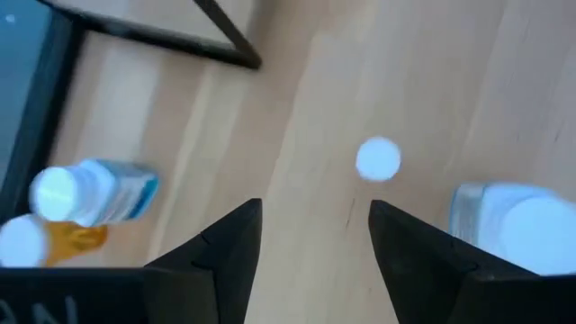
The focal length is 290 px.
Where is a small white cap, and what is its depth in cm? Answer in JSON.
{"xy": [378, 159], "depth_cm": 17.9}
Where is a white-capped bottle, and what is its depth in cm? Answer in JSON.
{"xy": [521, 224], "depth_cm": 14.2}
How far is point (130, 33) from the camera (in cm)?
28.4
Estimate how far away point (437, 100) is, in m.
0.23
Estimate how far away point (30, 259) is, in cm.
22.7
